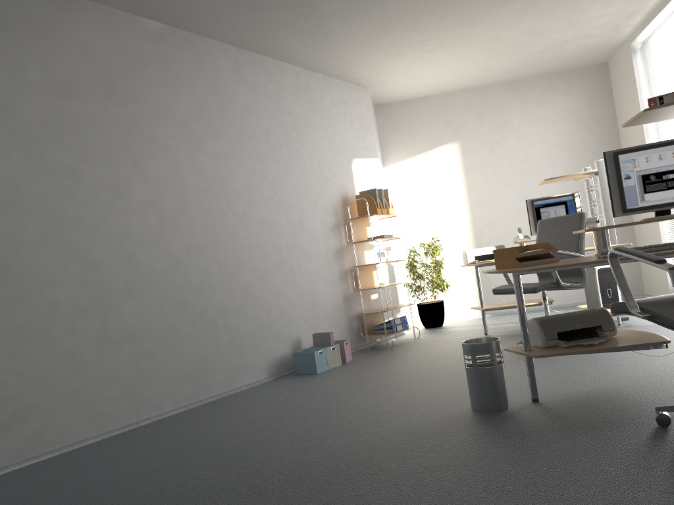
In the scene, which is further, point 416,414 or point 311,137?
point 311,137

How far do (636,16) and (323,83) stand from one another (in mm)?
3262

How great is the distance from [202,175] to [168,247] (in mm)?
710

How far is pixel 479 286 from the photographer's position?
5.93 m

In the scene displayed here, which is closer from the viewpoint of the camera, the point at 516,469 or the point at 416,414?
the point at 516,469

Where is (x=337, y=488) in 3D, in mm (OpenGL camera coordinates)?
(1, -935, -2314)

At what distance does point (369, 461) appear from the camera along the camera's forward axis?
257 centimetres

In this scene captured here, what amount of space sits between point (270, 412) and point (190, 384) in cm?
87

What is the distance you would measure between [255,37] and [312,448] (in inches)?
145

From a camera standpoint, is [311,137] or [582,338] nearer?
[582,338]

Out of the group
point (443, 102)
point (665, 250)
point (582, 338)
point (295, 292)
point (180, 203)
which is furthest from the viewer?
point (443, 102)

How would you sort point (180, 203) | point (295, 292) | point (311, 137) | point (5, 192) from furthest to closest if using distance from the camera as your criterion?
point (311, 137), point (295, 292), point (180, 203), point (5, 192)

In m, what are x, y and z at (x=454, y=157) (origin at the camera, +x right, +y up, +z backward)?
(1.55, 1.25, -7.68)

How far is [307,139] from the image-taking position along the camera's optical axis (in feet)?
19.5

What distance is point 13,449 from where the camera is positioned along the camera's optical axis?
3.32 m

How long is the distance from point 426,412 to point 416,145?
509cm

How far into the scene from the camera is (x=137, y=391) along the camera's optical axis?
158 inches

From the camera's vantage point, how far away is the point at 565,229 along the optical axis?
4732 millimetres

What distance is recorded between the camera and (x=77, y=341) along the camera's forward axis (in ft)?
12.2

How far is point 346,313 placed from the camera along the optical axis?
6.10 m

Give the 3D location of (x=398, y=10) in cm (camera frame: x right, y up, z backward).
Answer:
(53, 207, -500)

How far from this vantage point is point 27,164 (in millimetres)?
3605

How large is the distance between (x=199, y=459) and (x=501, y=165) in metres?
5.84
